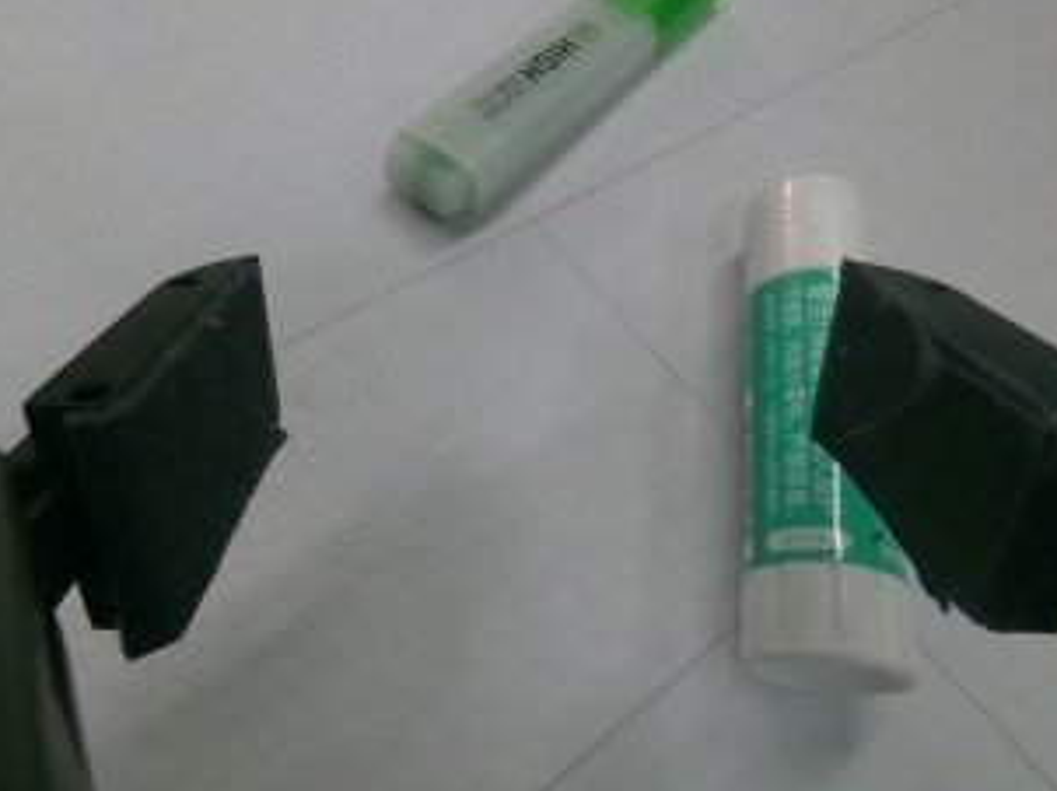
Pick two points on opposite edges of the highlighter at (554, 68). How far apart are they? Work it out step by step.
True size ≈ 2.4 cm
Endpoints: (531, 37), (589, 116)
Size in pixels = √((589 - 531)² + (116 - 37)²) = 98 px
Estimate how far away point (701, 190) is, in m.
0.183
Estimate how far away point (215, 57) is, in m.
0.193
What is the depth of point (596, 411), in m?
0.151
